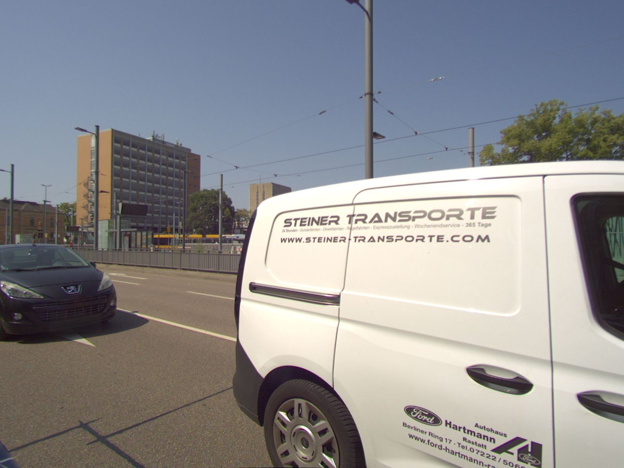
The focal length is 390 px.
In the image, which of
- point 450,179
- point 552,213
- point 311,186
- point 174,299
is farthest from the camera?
point 174,299

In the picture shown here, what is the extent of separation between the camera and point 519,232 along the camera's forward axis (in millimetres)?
1605

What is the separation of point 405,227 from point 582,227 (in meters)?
0.65

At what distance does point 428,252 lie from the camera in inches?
68.0

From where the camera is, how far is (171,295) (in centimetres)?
1079

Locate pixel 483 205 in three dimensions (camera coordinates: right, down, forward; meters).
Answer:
(0.72, -0.12, 1.70)

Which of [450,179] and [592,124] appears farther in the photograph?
[450,179]

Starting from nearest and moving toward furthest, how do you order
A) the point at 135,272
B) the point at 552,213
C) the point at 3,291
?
1. the point at 552,213
2. the point at 3,291
3. the point at 135,272

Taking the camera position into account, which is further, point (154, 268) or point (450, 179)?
point (154, 268)

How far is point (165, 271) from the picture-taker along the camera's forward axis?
1833cm

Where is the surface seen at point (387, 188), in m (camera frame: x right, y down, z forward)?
(0.38, -0.22, 2.02)

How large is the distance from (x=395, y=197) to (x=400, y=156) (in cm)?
20

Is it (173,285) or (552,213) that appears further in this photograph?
(173,285)

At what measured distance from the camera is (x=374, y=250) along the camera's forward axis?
6.61ft

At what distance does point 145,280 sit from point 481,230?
1577 centimetres

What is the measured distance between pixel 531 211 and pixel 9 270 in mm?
6963

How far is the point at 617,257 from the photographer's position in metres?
1.41

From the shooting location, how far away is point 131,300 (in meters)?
9.42

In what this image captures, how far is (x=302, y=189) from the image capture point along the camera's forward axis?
2.45 m

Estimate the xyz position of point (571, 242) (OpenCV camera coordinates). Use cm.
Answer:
(95, 3, 150)

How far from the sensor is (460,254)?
1.65 metres

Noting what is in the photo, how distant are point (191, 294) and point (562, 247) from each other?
10.5 meters

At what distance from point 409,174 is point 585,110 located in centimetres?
72
